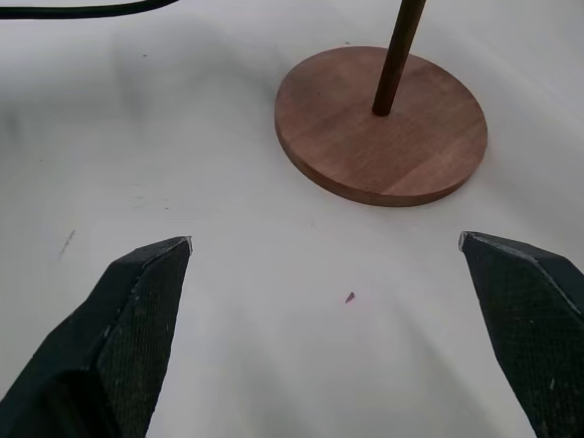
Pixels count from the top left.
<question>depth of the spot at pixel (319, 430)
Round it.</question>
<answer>0.16 m</answer>
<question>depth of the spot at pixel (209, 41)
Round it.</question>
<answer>0.30 m</answer>
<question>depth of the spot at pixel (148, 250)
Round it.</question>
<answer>0.09 m</answer>
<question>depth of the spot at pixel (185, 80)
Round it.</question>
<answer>0.27 m</answer>
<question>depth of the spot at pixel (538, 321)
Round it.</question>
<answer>0.07 m</answer>
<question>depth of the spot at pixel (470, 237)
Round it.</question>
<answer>0.10 m</answer>
